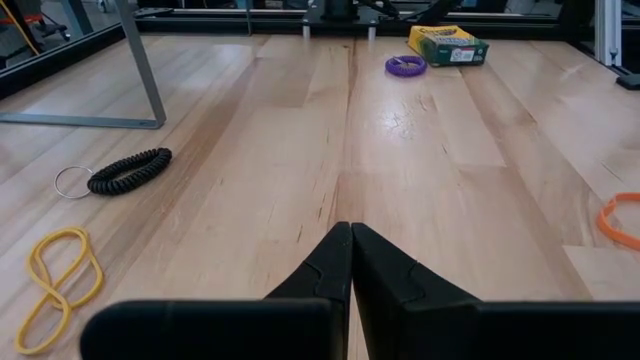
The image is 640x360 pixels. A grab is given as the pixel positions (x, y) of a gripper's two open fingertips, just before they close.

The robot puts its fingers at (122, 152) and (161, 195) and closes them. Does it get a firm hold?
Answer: Yes

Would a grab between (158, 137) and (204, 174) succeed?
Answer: No

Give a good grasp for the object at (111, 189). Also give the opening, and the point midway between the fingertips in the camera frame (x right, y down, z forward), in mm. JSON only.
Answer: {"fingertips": [[72, 198], [187, 152]], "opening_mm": 85, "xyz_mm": [-145, -7, 249]}

